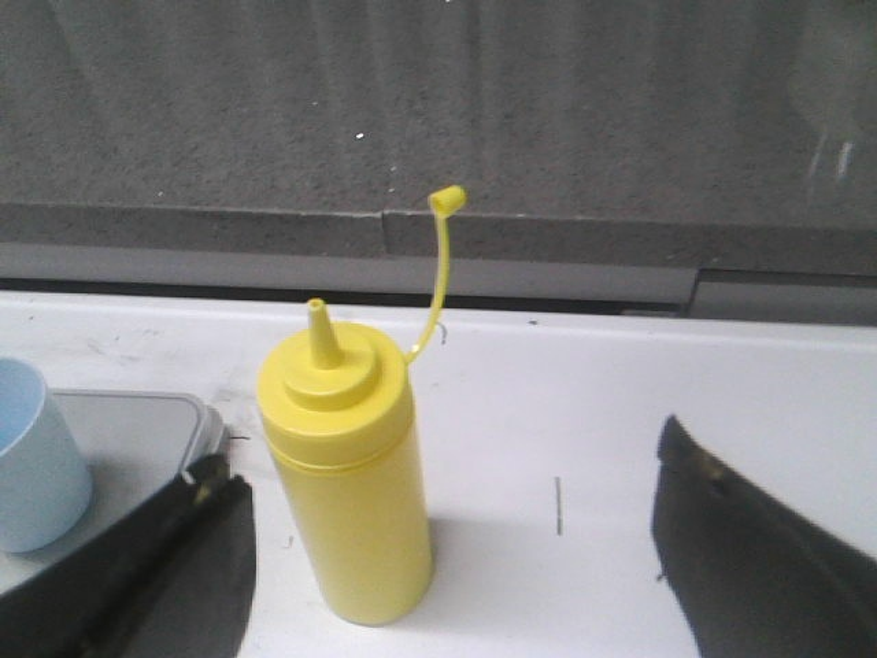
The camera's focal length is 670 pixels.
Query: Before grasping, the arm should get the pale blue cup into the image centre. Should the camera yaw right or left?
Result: left
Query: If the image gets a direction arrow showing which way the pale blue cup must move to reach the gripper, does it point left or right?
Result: right
